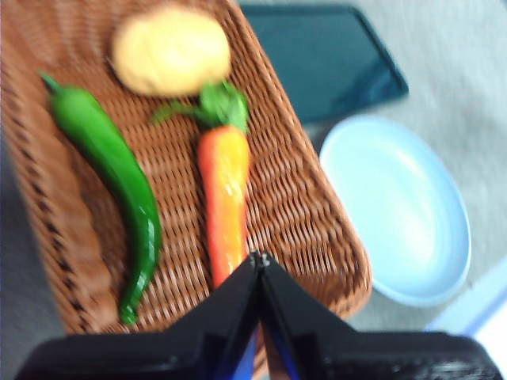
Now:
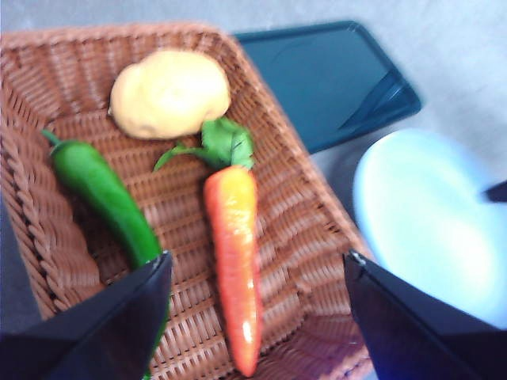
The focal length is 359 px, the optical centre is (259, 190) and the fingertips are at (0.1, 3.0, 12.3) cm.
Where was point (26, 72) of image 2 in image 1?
[27, 12]
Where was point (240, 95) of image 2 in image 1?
[241, 61]
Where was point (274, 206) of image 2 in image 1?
[264, 171]
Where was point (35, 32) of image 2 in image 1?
out of view
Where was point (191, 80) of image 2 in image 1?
[195, 39]
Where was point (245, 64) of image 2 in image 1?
[248, 31]
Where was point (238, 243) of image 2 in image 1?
[229, 201]
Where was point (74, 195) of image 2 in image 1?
[72, 141]
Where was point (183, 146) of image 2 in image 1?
[181, 105]
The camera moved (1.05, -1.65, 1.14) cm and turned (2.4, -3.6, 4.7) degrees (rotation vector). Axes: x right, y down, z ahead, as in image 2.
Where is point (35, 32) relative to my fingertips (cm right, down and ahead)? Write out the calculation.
Match in image 1: out of view, so can't triangulate
Depth by eye ≈ 25.3 cm
Right of the camera = (x − centre x) × depth / focal length = (35 − 259) × 25.3 / 359 = -15.8 cm
Down from the camera = (y − centre y) × depth / focal length = (32 − 190) × 25.3 / 359 = -11.1 cm
Offset = (right, down, depth) − fingertips = (-15.8, -11.1, 25.3) − (0.1, 3.0, 12.3) = (-15.9, -14.1, 13.0) cm
Between the fingers? no
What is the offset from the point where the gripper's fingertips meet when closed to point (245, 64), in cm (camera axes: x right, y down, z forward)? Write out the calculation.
Match in image 1: (248, 31)
Lens distortion: small, but the shift is too small to rely on once the turn is undone
Depth by eye ≈ 31.4 cm
Right of the camera = (x − centre x) × depth / focal length = (245 − 259) × 31.4 / 359 = -1.2 cm
Down from the camera = (y − centre y) × depth / focal length = (64 − 190) × 31.4 / 359 = -11.0 cm
Offset = (right, down, depth) − fingertips = (-1.2, -11.0, 31.4) − (0.1, 3.0, 12.3) = (-1.3, -14.0, 19.1) cm
Between the fingers? no
